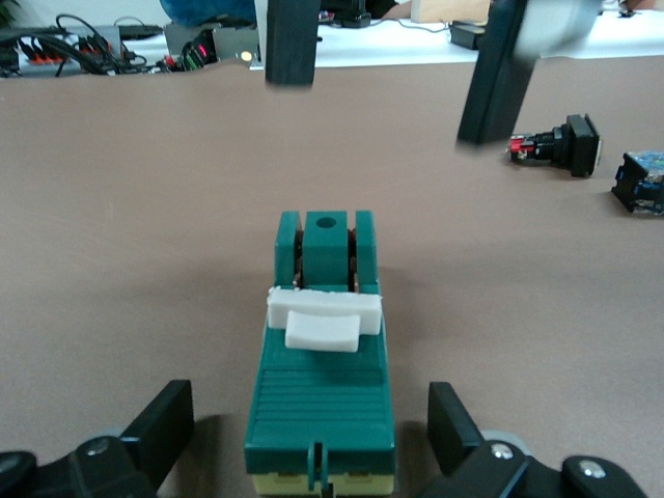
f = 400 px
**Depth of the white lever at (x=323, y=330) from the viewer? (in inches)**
roughly 4.9 inches

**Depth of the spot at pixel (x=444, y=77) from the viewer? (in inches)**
roughly 22.5 inches

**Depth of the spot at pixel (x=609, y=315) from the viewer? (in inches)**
roughly 7.5 inches

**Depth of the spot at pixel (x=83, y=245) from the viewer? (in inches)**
roughly 9.7 inches

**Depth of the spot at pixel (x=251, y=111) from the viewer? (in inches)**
roughly 18.3 inches

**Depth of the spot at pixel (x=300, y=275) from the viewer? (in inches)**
roughly 6.4 inches

